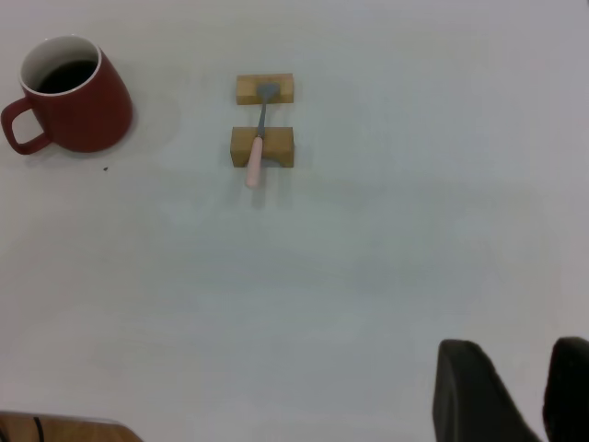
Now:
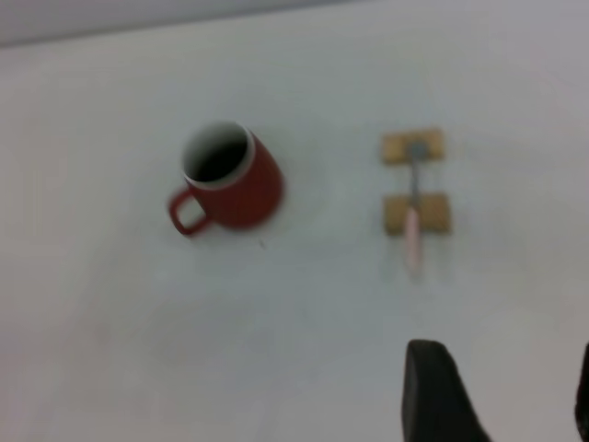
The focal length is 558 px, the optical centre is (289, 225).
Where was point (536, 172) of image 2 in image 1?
[370, 119]
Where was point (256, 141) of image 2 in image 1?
[103, 57]
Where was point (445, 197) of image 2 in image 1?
[291, 132]
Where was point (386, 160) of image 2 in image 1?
[238, 99]
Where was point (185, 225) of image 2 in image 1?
[20, 141]
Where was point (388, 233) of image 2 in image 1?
[235, 163]
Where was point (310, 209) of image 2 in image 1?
[160, 138]
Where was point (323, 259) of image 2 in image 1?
[169, 184]
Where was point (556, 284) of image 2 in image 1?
[379, 213]
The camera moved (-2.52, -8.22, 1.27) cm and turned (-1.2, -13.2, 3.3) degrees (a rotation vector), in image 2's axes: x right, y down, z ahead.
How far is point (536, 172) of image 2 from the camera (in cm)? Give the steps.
In image 1: (370, 119)
Lens distortion: small
Without the rotation = (370, 119) rotated by (1.2, 13.2, -3.3) degrees = (502, 91)
Shift in y = 91 - 172 = -81 px
Pixels from centre = 91 - 225 = -134 px
Depth = (focal length * move down - pixels from centre * move ahead) / shift = (558 * (-8.22) - (-134) * 1.27) / (-81) = (-4586.76 - (-170.18)) / (-81) = -4416.58 / (-81) = 54.5 cm
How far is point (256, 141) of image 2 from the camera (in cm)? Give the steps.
In image 1: (103, 57)
Lens distortion: small
Without the rotation = (103, 57) rotated by (1.2, 13.2, -3.3) degrees = (228, 60)
Shift in y = 60 - 141 = -81 px
Pixels from centre = 60 - 225 = -165 px
Depth = (focal length * move down - pixels from centre * move ahead) / shift = (558 * (-8.22) - (-165) * 1.27) / (-81) = (-4586.76 - (-209.55)) / (-81) = -4377.21 / (-81) = 54.0 cm
